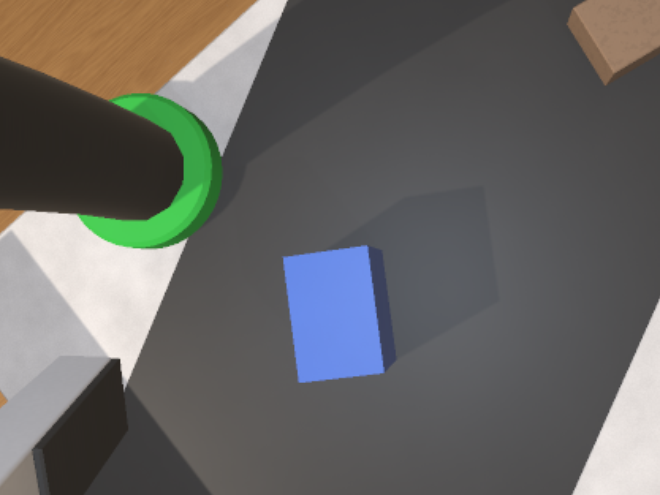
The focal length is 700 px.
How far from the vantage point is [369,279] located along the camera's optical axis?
0.341 meters

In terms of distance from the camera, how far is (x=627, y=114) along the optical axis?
375mm

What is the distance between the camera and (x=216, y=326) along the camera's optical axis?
41.6 cm

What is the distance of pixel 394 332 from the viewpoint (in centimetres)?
39.5

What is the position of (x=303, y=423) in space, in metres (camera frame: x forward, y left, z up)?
(0.403, 0.015, -0.102)

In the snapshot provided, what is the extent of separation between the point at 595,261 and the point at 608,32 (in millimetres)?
121

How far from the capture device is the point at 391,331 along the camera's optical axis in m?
0.390

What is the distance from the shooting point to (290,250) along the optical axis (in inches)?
16.11

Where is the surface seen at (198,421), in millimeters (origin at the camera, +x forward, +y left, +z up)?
(416, 78, -103)

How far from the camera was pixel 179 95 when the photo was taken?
1.404 ft

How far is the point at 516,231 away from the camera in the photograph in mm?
384

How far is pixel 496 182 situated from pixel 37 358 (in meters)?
0.297
